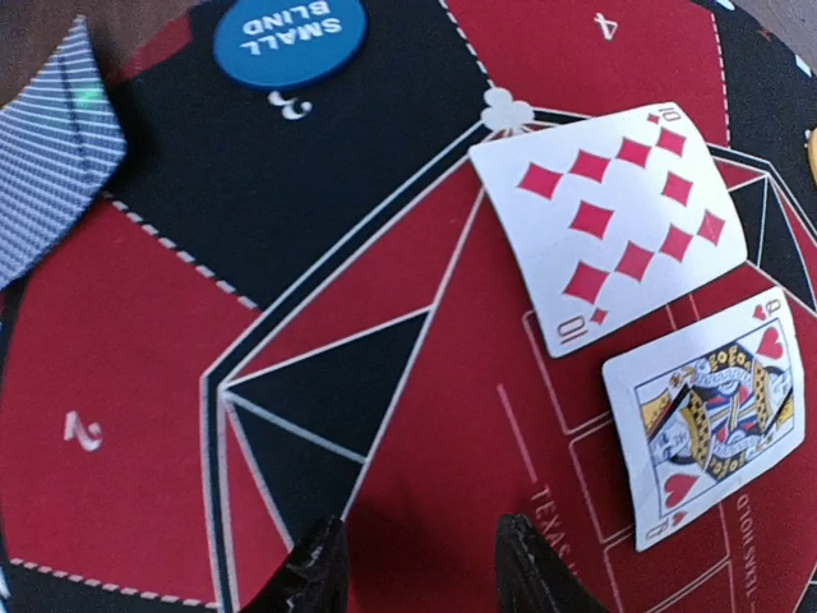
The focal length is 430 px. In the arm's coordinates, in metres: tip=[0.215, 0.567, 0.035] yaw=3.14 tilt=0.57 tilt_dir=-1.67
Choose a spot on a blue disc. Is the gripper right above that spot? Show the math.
Blue disc: at (273, 44)
Going straight down, the gripper lands at: (418, 521)
Gap right in the picture ≈ -0.042 m
Gap up in the picture ≈ 0.137 m
Picture right, in the arm's axes = (cos(yaw), sin(yaw)) = (cos(3.14), sin(3.14)) = (-1.000, 0.002)
Picture up, in the arm's axes = (-sin(yaw), cos(yaw)) = (-0.002, -1.000)
Move = gap right × picture right + gap up × picture up = -0.042 × (-1.000, 0.002) + 0.137 × (-0.002, -1.000) = (0.042, -0.137) m
New position = tip + move = (0.215, 0.567) + (0.042, -0.137) = (0.257, 0.430) m
Distance to move = √(0.042² + (-0.137)²) = 0.143 m
Lined up (within 0.02 m)? 0.143 ≥ 0.02, so no
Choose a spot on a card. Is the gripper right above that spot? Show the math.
Card: at (614, 204)
Going straight down, the gripper lands at: (418, 521)
Gap right in the picture ≈ 0.057 m
Gap up in the picture ≈ 0.084 m
Picture right, in the arm's axes = (cos(yaw), sin(yaw)) = (cos(3.14), sin(3.14)) = (-1.000, 0.002)
Picture up, in the arm's axes = (-sin(yaw), cos(yaw)) = (-0.002, -1.000)
Move = gap right × picture right + gap up × picture up = 0.057 × (-1.000, 0.002) + 0.084 × (-0.002, -1.000) = (-0.057, -0.084) m
New position = tip + move = (0.215, 0.567) + (-0.057, -0.084) = (0.158, 0.483) m
Distance to move = √((-0.057)² + (-0.084)²) = 0.102 m
Lined up (within 0.02 m)? 0.102 ≥ 0.02, so no
